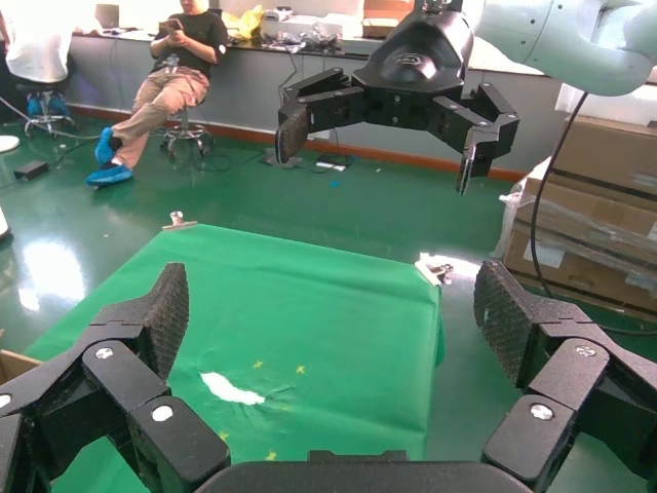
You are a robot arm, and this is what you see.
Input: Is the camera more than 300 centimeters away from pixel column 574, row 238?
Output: No.
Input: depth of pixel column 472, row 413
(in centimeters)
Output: 160.0 centimeters.
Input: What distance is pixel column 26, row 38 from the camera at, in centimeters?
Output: 321.2 centimeters.
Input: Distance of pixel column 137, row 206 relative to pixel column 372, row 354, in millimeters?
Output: 2488 millimeters.
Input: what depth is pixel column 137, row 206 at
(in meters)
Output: 2.768 meters.
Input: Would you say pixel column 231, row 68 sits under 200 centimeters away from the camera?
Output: No.
